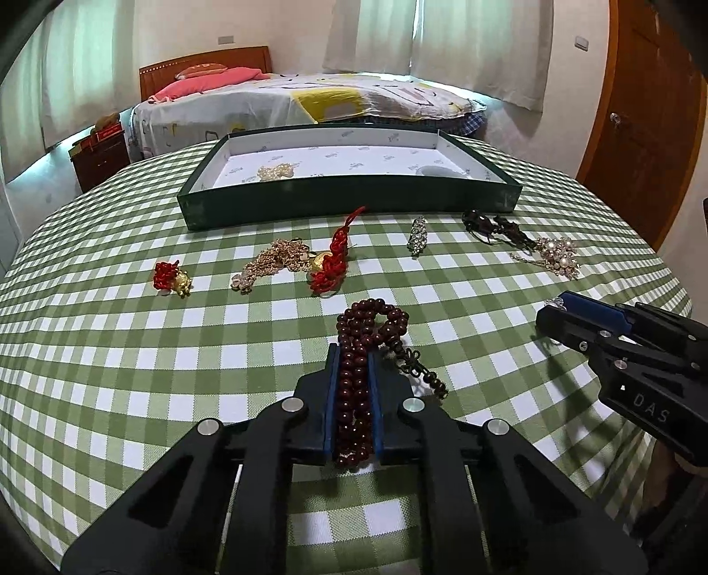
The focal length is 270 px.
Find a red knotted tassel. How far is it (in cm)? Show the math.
Pixel: (332, 261)
Opposite edges: (318, 295), (351, 213)
Size in the image = sqrt((351 - 318)^2 + (295 - 213)^2) = 88 px
True size ≈ 5.7 cm
Depth = focal length * true size / size in the image = 270 * 5.7 / 88 = 17.5 cm
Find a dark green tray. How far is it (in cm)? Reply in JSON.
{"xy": [345, 205], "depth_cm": 22.1}
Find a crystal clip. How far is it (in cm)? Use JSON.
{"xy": [417, 234], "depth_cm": 20.4}
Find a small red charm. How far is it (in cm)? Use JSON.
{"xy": [170, 276], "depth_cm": 15.6}
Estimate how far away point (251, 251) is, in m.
0.19
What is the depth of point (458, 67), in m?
1.19
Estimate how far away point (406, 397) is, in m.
0.08
